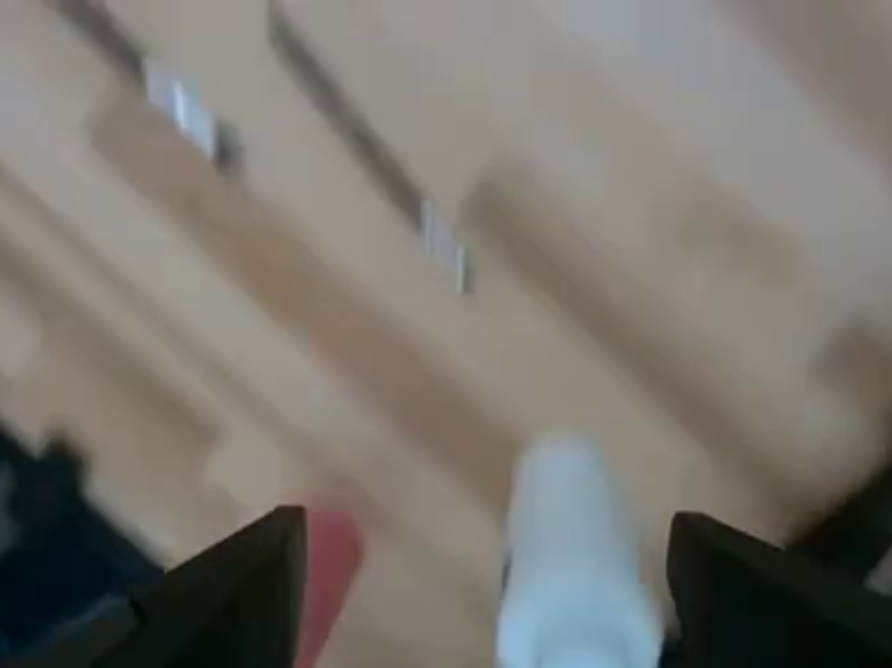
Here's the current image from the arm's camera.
In the robot's wrist image, does the tool tip move up or down to aim at the red bottle @ (329, 580)? Tell me briefly.
Direction: down.
right shift needed to reach the red bottle @ (329, 580)? (yes/no)
no
